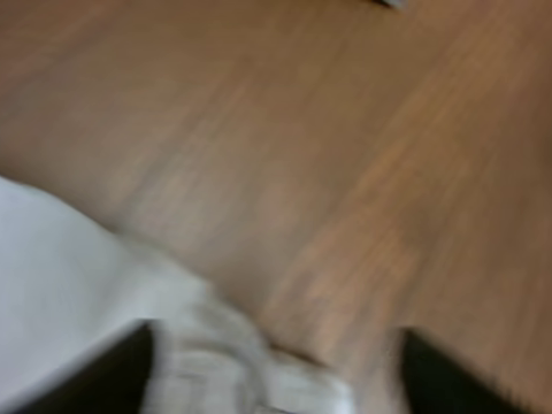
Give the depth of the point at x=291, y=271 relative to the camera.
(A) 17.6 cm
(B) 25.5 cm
B
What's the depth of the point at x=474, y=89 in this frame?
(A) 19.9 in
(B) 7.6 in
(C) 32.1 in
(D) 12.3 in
D
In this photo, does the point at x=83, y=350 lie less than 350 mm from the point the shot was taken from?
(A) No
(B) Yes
B
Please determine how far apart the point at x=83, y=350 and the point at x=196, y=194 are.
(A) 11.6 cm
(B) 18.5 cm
A
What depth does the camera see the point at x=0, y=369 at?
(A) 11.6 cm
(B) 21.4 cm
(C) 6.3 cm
B
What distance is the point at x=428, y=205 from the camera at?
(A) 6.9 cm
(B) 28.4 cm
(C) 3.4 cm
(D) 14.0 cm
B
